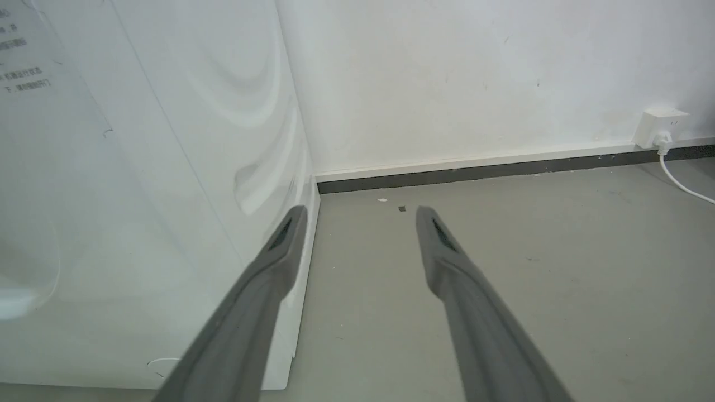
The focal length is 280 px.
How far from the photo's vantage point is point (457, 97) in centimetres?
65.3

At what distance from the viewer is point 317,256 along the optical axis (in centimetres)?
62.8

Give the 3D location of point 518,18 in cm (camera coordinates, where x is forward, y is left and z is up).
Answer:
(55.6, -34.1, 37.9)

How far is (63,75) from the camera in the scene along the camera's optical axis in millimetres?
134

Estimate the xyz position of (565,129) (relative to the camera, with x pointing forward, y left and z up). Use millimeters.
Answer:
(702, -549, 182)

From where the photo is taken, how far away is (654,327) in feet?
1.353

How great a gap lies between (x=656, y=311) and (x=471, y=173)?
18.22 inches

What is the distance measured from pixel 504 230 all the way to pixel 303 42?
0.611 metres

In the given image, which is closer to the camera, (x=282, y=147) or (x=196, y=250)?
(x=196, y=250)

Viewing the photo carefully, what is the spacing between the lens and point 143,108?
0.589 feet

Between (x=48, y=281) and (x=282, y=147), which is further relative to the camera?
(x=282, y=147)

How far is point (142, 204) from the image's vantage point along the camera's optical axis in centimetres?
18.3

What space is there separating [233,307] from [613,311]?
62.3 cm

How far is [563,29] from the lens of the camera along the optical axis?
56.7 centimetres

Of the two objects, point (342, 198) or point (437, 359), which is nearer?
point (437, 359)

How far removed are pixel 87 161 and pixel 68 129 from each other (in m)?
0.021

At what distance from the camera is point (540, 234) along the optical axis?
60.1 centimetres
